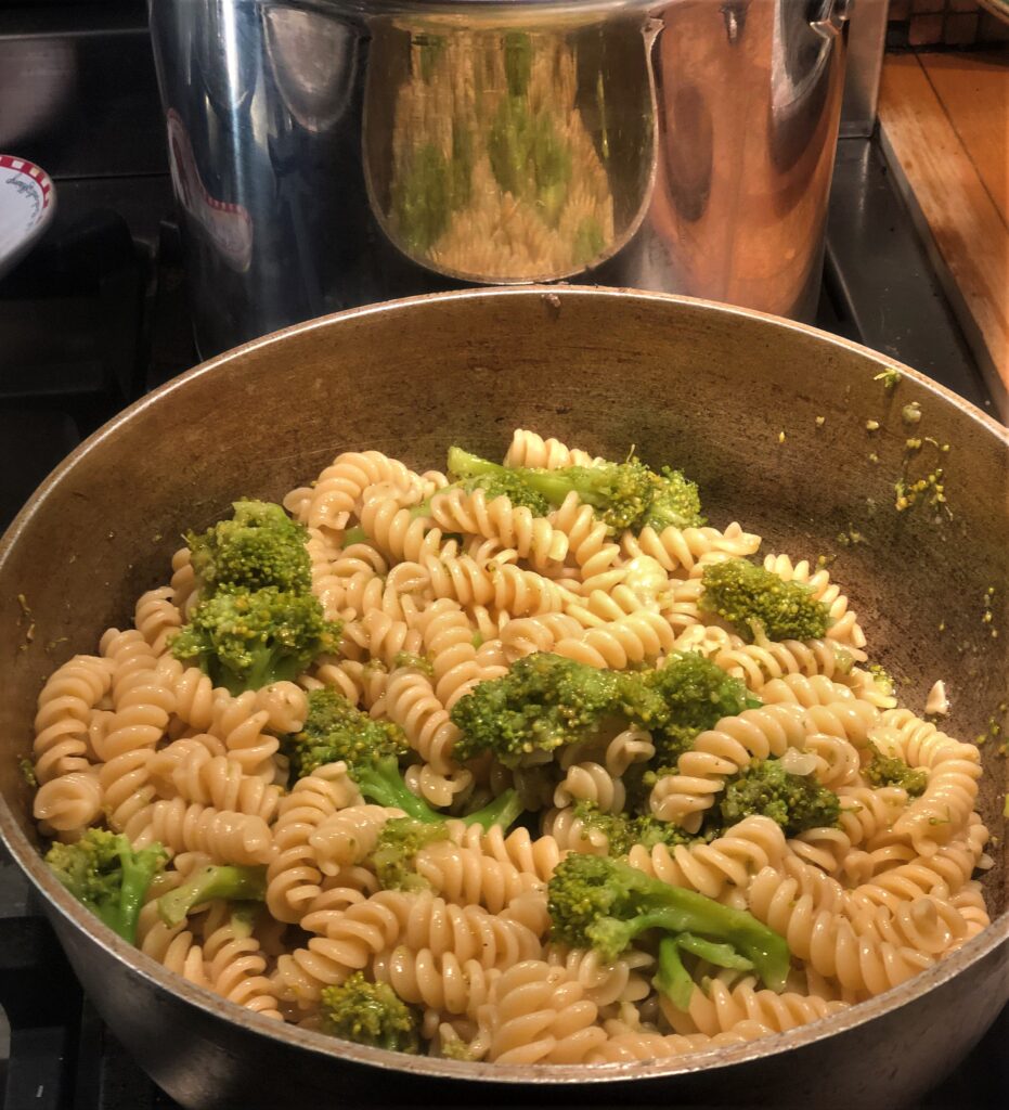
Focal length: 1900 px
Operator: What does the broccoli floret at 599,490 measure lengthwise? Give it in centimeters. Round it. Return JSON.
Robot: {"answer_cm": 7}
Operator: wondering how long the pasta in pan is
Give it in centimeters. Round it. Return JSON.
Robot: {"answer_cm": 24}
